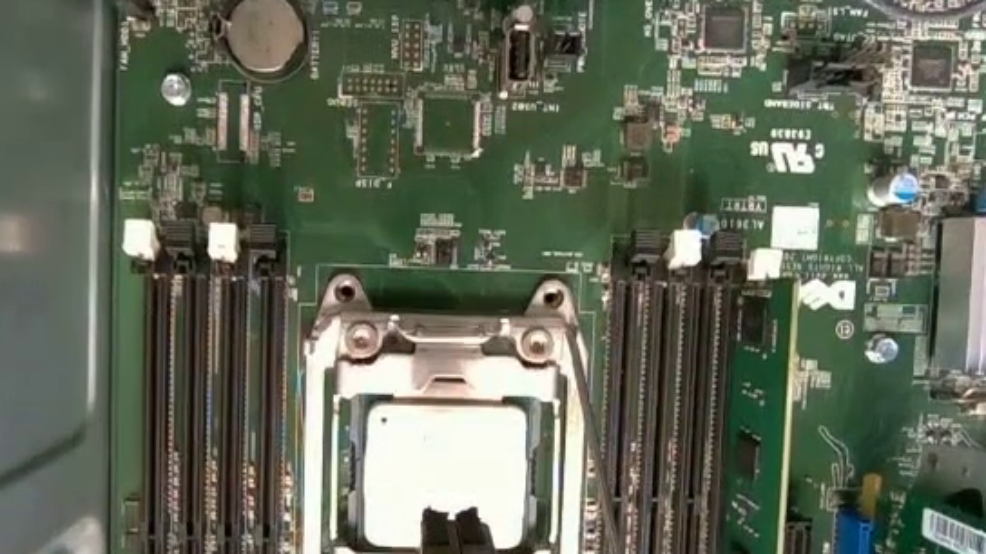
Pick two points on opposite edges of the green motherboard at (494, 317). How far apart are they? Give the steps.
Physical size ~ 23.0 cm
Edges: (115, 303), (972, 336)
Size in the image = sqrt((972 - 115)**2 + (336 - 303)**2) = 858 px
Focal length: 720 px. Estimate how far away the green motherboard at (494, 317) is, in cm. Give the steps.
Distance from the camera = focal length * physical size / size in the image = 720 * 23.0 / 858 = 19.3 cm
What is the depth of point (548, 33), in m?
0.194
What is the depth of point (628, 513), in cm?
20.0
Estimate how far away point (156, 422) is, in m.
0.194
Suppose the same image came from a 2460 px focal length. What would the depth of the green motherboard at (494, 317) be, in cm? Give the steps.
Distance from the camera = focal length * physical size / size in the image = 2460 * 23.0 / 858 = 65.9 cm
